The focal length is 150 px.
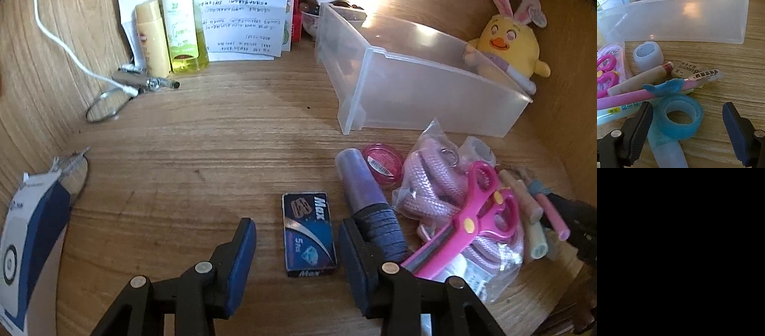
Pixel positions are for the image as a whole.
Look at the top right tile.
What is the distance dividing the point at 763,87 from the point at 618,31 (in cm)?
23.9

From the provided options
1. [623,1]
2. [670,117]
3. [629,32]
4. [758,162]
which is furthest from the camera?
[623,1]

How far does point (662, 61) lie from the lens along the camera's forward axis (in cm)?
18.9

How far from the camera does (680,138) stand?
118mm

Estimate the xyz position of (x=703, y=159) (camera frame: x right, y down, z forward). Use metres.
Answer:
(0.019, 0.066, 0.113)

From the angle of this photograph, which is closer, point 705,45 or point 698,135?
point 698,135

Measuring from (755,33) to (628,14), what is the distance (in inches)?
7.74

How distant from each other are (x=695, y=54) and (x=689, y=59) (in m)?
0.011

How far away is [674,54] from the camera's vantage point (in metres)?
0.202

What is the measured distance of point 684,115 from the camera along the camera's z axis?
0.468 feet

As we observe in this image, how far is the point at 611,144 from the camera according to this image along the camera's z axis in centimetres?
6.6

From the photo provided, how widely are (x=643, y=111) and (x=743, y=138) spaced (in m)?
0.066

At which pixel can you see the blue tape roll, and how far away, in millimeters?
(681, 116), 143 millimeters

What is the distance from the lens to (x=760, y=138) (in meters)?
0.067

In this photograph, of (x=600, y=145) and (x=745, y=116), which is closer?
(x=600, y=145)

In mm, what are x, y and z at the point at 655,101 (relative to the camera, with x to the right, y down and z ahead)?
(-22, 16, 126)

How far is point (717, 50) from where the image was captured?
7.47 inches

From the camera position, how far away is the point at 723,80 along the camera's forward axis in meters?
0.158
